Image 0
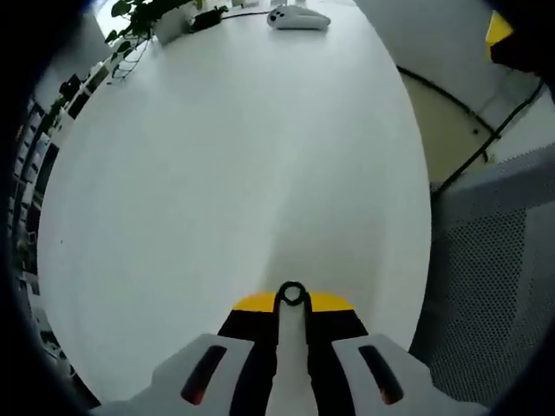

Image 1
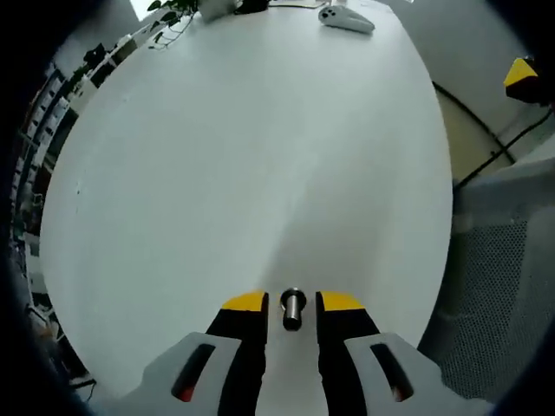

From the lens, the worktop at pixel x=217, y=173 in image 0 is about 15.7 centimeters away.
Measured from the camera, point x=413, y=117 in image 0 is 17.4 centimeters away.
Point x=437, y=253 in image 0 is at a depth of 13.4 centimeters.
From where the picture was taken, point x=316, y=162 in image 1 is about 16.7 centimeters away.
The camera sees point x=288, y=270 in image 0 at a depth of 13.5 centimeters.
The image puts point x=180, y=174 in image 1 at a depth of 17.1 centimeters.
